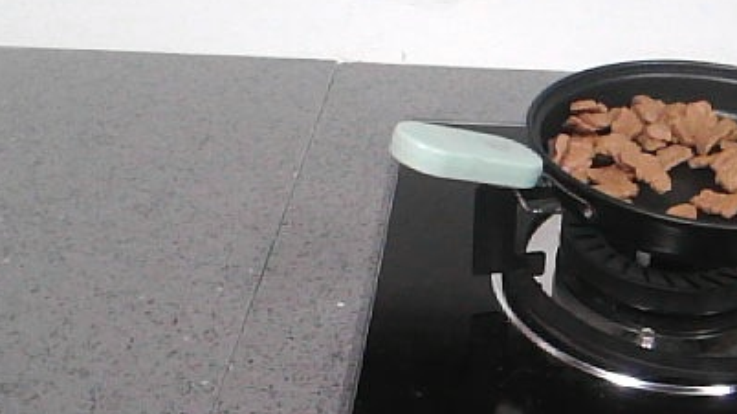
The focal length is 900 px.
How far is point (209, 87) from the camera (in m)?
0.638
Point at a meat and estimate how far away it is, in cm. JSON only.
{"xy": [690, 149], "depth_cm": 44.4}
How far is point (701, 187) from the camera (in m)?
0.414
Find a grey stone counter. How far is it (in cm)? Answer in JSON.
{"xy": [87, 317], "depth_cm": 43.5}
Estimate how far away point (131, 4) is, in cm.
65.7
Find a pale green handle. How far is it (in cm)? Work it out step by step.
Position in the image: (461, 149)
Edge pixels: (391, 143), (541, 169)
Size in the image = √((541 - 391)² + (169 - 143)²) = 152 px
True size ≈ 6.0 cm
Depth = focal length × true size / size in the image = 900 × 6.0 / 152 = 35.5 cm
